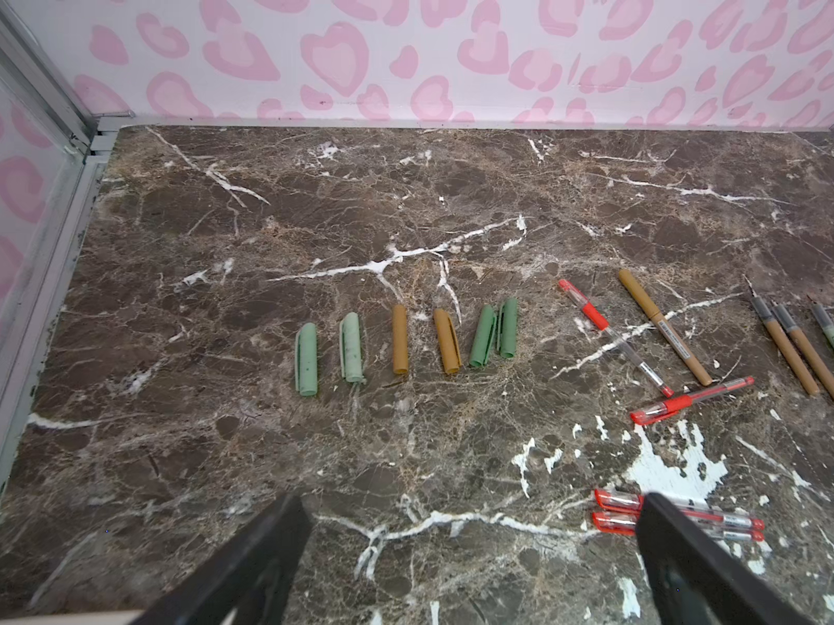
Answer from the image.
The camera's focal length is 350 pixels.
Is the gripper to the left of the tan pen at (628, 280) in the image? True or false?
true
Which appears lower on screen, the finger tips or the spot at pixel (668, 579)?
In the picture, the spot at pixel (668, 579) appears lower than the finger tips.
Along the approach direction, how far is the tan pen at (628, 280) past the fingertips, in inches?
Along where the gripper points, the separation between its tips and the tan pen at (628, 280) is 11.8 inches.
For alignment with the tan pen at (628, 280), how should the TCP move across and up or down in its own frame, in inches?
The sideways and vertical offset from the gripper's axis to the tan pen at (628, 280) is 7.0 inches to the right and 2.3 inches down.
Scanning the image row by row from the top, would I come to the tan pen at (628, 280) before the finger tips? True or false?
True.
